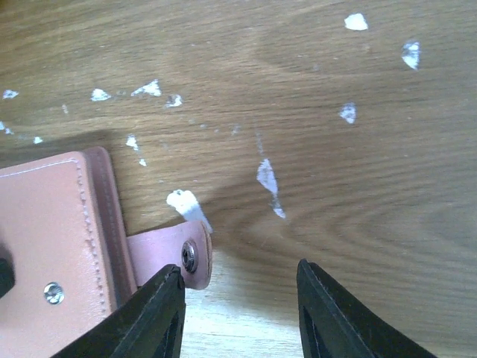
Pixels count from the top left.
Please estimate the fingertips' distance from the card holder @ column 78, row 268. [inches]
Roughly 2.5 in.
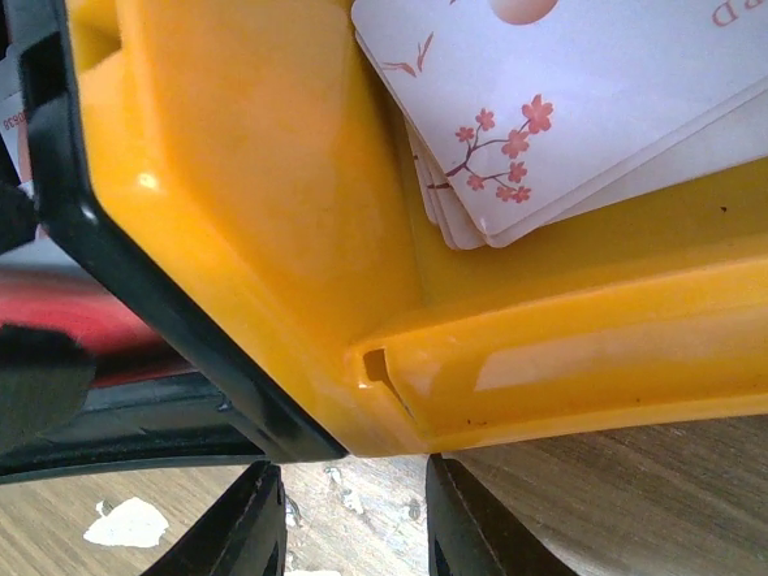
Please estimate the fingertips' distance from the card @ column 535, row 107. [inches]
Roughly 3.0 in.
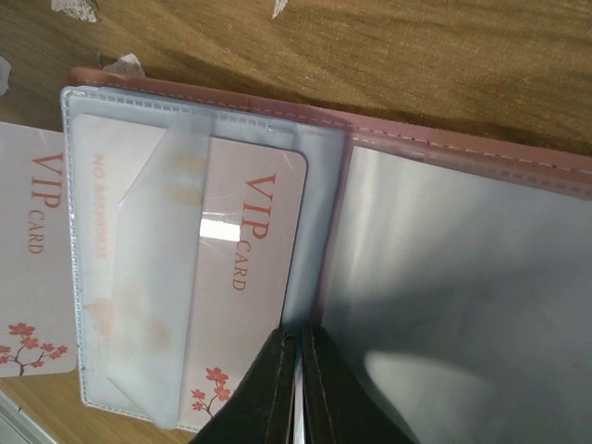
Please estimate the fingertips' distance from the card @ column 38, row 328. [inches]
Roughly 3.2 in.
